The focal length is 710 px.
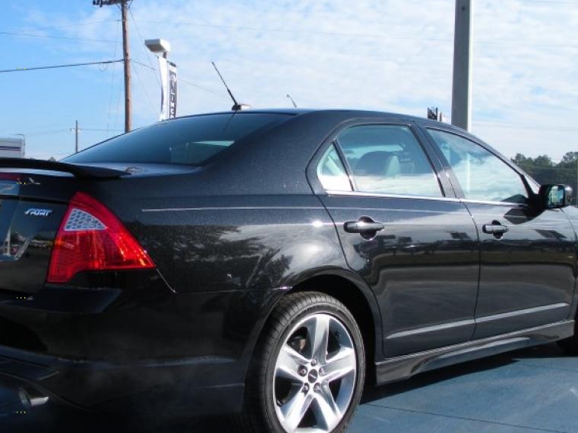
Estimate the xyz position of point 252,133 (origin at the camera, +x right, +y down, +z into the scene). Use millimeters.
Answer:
(-170, -389, 3320)

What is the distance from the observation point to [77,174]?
2667 millimetres

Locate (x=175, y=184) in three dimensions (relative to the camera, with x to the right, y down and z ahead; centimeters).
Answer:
(-45, -13, 279)

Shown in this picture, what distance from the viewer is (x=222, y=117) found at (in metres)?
3.82

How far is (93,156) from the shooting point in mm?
3633

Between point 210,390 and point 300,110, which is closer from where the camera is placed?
point 210,390

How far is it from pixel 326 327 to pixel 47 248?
1.24m

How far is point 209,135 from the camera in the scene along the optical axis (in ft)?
11.5

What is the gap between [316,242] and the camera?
3087mm

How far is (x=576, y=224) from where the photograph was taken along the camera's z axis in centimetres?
489

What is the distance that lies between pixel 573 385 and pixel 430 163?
5.34 feet

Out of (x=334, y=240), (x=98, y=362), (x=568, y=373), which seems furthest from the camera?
(x=568, y=373)

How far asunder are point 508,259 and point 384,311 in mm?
1129

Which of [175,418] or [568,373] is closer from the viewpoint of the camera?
[175,418]

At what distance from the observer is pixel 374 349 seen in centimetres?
340

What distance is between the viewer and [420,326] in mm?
3624

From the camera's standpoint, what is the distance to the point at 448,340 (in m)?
3.81

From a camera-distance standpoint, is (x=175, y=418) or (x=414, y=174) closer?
(x=175, y=418)

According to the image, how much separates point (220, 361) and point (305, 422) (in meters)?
0.69

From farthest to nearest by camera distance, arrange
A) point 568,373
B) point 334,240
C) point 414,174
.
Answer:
point 568,373 > point 414,174 > point 334,240

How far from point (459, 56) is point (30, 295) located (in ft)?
25.3

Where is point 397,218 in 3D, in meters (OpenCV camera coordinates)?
(0.53, 0.01, 3.54)

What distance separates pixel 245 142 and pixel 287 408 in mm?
1179
